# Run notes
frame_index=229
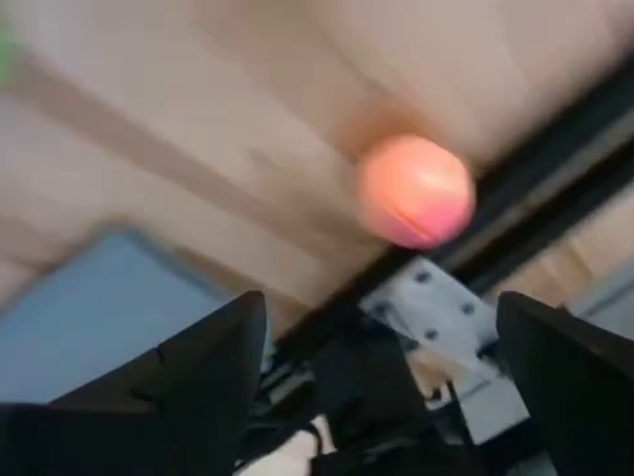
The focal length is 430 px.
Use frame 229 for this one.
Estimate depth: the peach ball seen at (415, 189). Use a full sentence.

From the lens, the peach ball seen at (415, 189) is about 18.5 cm away.

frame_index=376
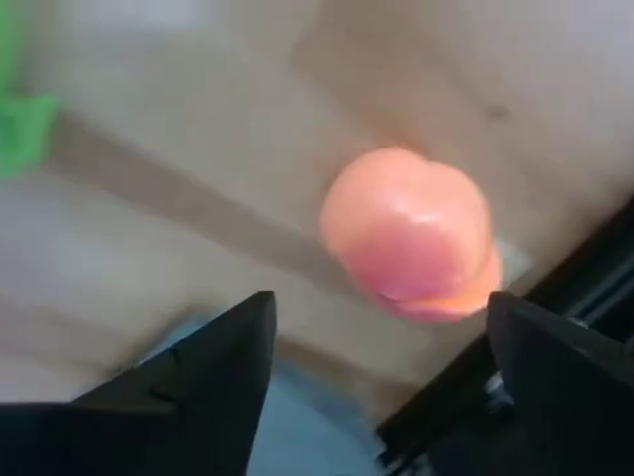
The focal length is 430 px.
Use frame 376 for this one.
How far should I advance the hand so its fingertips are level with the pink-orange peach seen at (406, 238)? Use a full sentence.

Counting only the direction the gripper points, the pink-orange peach seen at (406, 238) is ahead of the jaw tips by 2.8 cm.

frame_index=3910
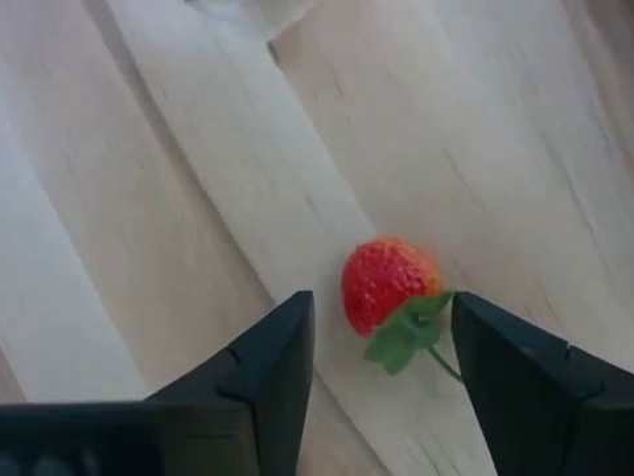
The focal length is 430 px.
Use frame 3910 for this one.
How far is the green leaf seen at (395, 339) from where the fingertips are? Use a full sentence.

The gap between the jaw tips and the green leaf seen at (395, 339) is about 1.0 cm.

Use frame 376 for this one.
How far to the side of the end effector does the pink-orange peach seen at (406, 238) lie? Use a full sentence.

The lateral offset of the pink-orange peach seen at (406, 238) from the gripper fingertips is 0.6 cm to the right.

